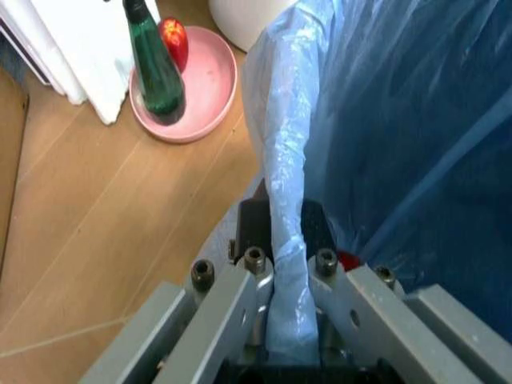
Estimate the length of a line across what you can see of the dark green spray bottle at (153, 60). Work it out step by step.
Physical size ≈ 5.9 cm
Edge pixels: (134, 64), (170, 57)
Size in the image = √((170 - 134)² + (64 - 57)²) = 37 px
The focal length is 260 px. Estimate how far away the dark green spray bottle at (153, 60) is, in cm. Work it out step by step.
Distance from the camera = focal length × physical size / size in the image = 260 × 5.9 / 37 = 41.5 cm
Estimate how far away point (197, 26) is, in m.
0.541
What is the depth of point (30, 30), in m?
0.398
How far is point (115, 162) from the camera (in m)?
0.480
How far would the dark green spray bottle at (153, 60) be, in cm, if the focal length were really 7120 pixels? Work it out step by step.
Distance from the camera = focal length × physical size / size in the image = 7120 × 5.9 / 37 = 1135.4 cm
